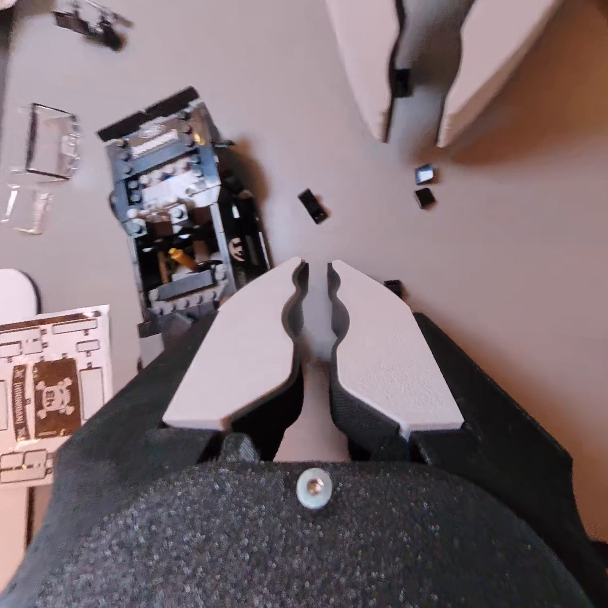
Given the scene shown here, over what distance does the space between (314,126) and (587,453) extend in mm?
207

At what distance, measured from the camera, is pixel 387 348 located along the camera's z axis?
0.08 m

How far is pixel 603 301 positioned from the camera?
12.4cm

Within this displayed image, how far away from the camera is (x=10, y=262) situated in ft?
0.74

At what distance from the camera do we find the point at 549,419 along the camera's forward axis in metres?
0.13

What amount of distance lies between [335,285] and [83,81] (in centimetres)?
25.0

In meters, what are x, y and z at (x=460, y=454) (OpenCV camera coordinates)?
(0.031, 0.029, 0.059)

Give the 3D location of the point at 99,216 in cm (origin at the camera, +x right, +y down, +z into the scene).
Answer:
(-13.7, -6.1, 20.5)

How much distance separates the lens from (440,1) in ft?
0.47

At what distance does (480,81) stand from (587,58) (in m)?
0.08

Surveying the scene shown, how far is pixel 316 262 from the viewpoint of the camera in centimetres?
16.2

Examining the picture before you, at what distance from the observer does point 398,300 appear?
0.10 meters

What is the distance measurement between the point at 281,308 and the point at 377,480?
0.06m

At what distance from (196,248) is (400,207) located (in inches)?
4.58

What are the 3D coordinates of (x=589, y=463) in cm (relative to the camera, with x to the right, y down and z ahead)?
(12.4, 6.8, 12.6)

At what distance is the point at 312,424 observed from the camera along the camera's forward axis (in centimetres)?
16.2

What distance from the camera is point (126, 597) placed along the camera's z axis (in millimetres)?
42

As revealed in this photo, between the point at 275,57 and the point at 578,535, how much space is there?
23.1cm
